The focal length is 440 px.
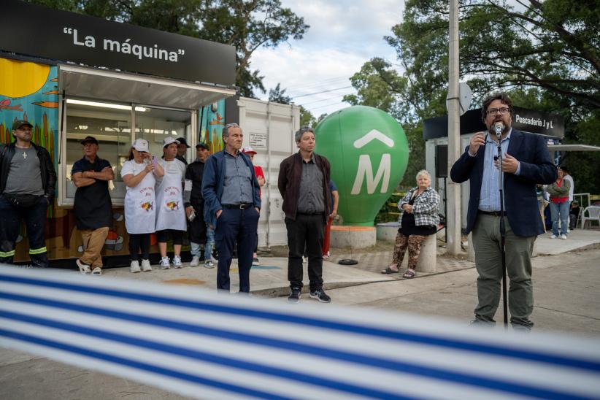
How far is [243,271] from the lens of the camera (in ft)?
15.3

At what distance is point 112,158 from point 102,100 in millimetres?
1853

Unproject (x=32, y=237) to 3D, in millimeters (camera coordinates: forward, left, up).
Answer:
(5496, 3367, -473)

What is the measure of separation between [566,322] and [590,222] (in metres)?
14.3

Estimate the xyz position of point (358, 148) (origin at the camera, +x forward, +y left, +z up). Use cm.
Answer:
(953, -127, 112)

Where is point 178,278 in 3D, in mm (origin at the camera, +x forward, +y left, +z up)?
(5875, 1635, -1056)

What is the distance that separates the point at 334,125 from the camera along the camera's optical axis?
32.7 ft

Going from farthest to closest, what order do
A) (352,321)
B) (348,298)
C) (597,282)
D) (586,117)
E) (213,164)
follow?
(586,117)
(597,282)
(348,298)
(213,164)
(352,321)

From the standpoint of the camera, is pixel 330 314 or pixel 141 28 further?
pixel 141 28

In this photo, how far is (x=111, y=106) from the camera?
7.04 meters

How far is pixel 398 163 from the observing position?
9.98m

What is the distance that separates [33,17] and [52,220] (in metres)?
2.67

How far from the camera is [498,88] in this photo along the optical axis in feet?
62.6

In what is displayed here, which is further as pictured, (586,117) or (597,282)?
(586,117)

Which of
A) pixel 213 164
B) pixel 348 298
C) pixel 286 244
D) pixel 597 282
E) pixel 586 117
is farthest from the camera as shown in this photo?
pixel 586 117

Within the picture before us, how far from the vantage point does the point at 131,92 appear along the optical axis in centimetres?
651

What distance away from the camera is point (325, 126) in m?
10.2

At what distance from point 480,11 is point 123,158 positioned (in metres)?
14.6

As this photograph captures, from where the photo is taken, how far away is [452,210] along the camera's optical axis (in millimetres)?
8383

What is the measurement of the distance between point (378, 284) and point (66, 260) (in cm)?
438

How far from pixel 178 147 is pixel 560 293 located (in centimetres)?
580

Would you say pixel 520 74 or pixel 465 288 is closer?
pixel 465 288

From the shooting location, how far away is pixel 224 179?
4.51m
